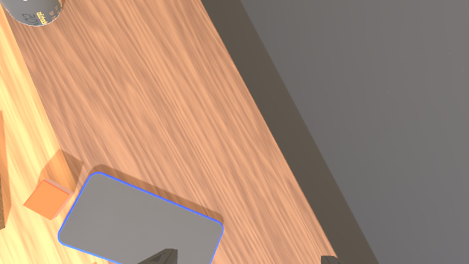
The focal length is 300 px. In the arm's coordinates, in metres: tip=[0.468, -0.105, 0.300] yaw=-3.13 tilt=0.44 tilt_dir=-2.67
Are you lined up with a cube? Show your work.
Cube: pixel (48, 199)
Going straight down, the gripper lands at: (177, 210)
Gap right in the image ≈ -0.122 m
Gap up in the image ≈ 0.013 m
Image right, in the arm's axes = (cos(yaw), sin(yaw)) = (cos(-3.13), sin(-3.13)) = (-1.000, -0.012)
Image up, in the arm's axes = (-sin(yaw), cos(yaw)) = (0.012, -1.000)
Move = gap right × image right + gap up × image up = -0.122 × (-1.000, -0.012) + 0.013 × (0.012, -1.000) = (0.122, -0.012) m
New position = tip + move = (0.468, -0.105) + (0.122, -0.012) = (0.590, -0.117) m
Distance to move = √(0.122² + (-0.012)²) = 0.123 m
Lined up (within 0.02 m)? 0.123 ≥ 0.02, so no
